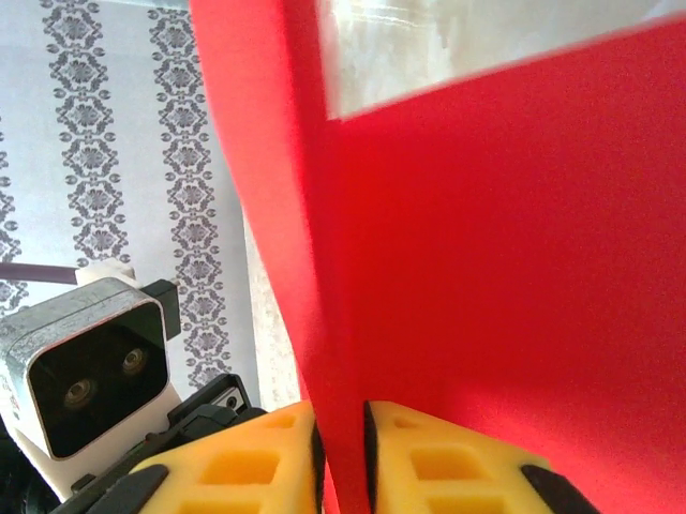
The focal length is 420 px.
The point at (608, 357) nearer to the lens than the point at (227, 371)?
yep
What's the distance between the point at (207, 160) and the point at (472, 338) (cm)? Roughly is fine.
Estimated: 61 centimetres.
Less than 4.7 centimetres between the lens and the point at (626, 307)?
nope
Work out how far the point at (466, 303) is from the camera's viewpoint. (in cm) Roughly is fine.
15 centimetres, roughly.
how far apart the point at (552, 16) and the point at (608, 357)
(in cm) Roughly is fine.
Around 10 centimetres.
